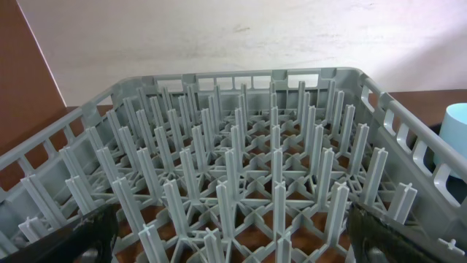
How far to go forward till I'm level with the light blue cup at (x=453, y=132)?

approximately 0.20 m

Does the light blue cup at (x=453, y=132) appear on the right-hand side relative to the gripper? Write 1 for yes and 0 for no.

1

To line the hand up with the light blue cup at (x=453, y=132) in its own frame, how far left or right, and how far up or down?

right: 0.28 m / down: 0.06 m

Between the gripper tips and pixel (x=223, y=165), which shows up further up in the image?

pixel (x=223, y=165)

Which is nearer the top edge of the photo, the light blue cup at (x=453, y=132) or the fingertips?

the light blue cup at (x=453, y=132)

